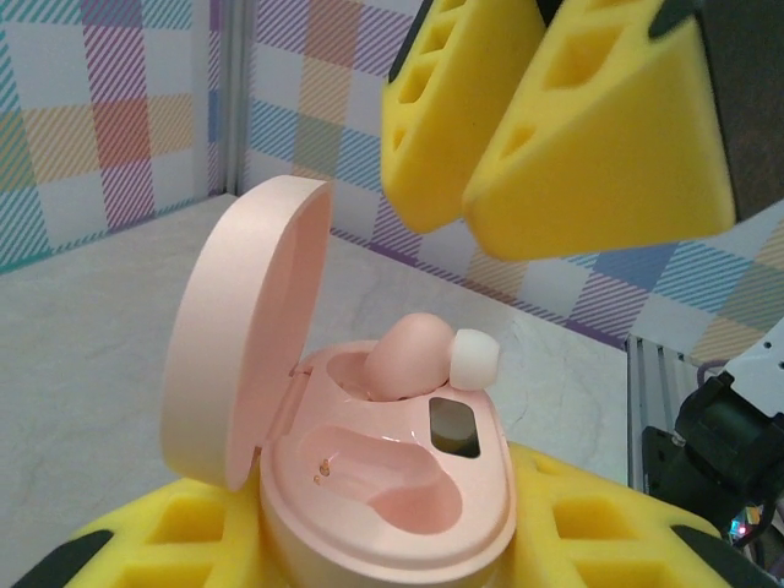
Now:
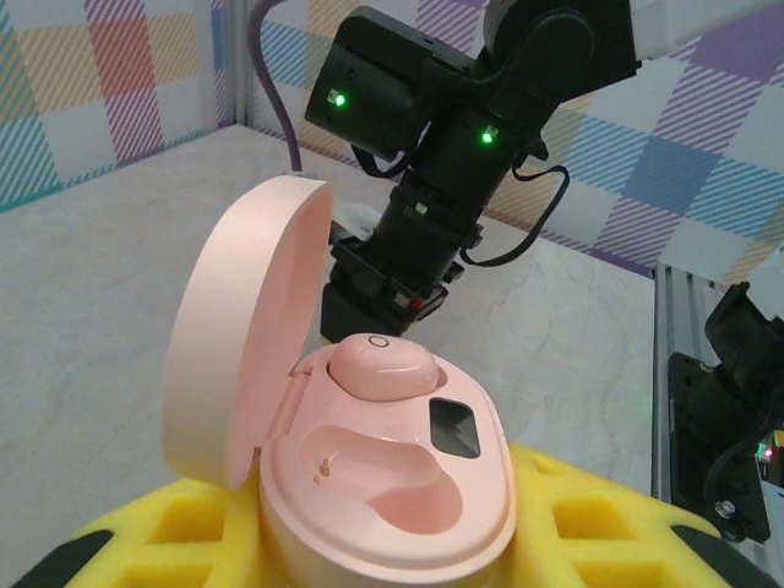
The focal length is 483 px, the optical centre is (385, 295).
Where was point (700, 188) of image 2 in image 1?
[665, 266]
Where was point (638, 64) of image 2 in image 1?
moved
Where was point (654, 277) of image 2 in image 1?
[627, 349]
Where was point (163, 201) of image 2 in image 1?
[151, 269]
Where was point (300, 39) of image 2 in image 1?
[291, 119]
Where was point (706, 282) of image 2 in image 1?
[675, 354]
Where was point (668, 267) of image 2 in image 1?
[639, 339]
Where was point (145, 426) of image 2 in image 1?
[120, 504]
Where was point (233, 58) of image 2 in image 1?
[226, 133]
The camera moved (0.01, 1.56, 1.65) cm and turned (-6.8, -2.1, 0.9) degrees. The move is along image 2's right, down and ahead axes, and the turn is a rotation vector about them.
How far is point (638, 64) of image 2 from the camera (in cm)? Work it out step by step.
Match in image 1: it moved, so can't triangulate
Depth by eye: about 23.7 cm
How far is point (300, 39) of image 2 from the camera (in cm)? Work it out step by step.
Match in image 1: (291, 119)
Lens distortion: small
Without the rotation = (291, 119) rotated by (6.8, 2.1, -0.9) degrees = (302, 54)
Disparity in y = 54 - 39 = 15 px
Pixels from centre = 54 - 295 = -241 px
Depth = (focal length * move down - pixels from centre * move ahead) / disparity = (483 * 1.56 - (-241) * 1.65) / 15 = (753.48 - (-397.65)) / 15 = 1151.13 / 15 = 76.7 cm
